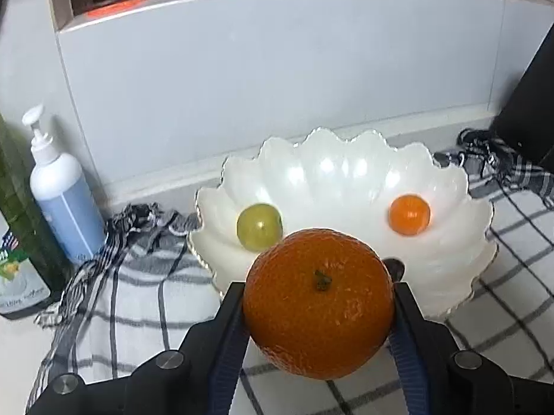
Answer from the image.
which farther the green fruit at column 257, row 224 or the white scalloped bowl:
The white scalloped bowl.
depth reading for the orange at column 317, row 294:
9.3 centimeters.
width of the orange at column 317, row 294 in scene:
4.3 centimeters.
